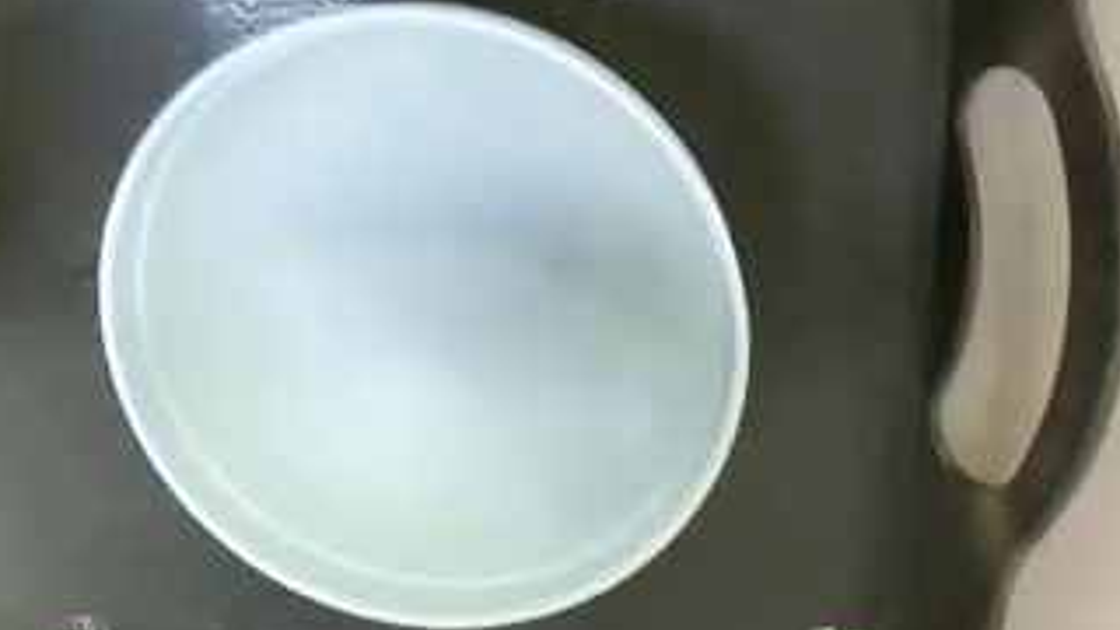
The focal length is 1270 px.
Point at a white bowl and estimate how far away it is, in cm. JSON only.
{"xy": [425, 309], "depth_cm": 26.4}
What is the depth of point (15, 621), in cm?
33.2
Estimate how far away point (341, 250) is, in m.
0.259
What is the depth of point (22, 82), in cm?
26.8
